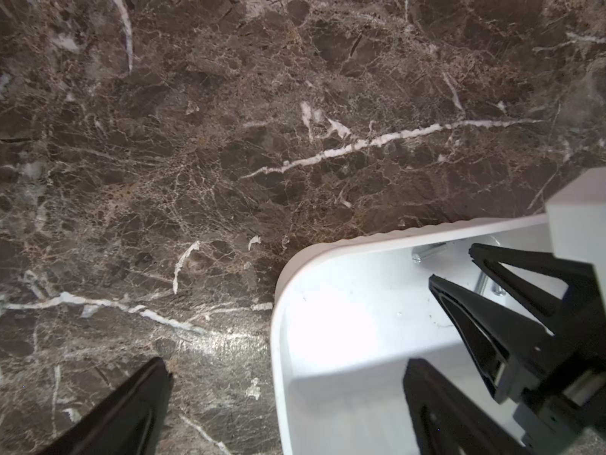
**Question:** Find the distance between the tabletop @ (128,157) and the camera.
A: 251 mm
B: 171 mm
**Answer:** B

**Question:** What's the depth to the box @ (345,334)?
A: 106 mm
B: 227 mm
C: 485 mm
**Answer:** B

**Question:** Check if point (418,180) is closer to camera than point (274,341).
A: No
B: Yes
**Answer:** A

